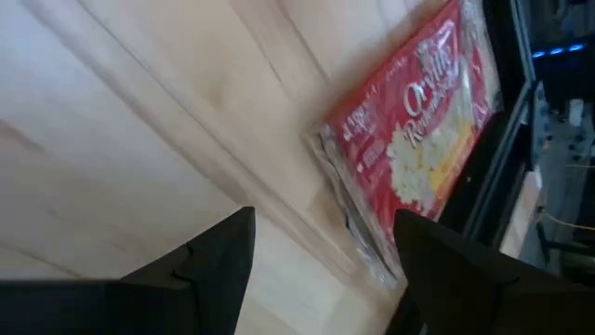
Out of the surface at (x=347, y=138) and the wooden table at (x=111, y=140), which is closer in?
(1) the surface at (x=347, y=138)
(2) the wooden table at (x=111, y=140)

2

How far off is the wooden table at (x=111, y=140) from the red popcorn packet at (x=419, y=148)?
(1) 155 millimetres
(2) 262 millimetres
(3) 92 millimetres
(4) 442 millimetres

1

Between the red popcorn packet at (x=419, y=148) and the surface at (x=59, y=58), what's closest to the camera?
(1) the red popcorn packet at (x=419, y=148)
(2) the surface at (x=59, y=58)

2

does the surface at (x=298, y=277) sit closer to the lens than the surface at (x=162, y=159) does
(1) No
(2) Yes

1

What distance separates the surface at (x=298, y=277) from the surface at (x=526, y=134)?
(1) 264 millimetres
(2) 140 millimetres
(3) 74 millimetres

1

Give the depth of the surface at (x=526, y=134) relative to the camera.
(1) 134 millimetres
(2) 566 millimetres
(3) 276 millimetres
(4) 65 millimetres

3

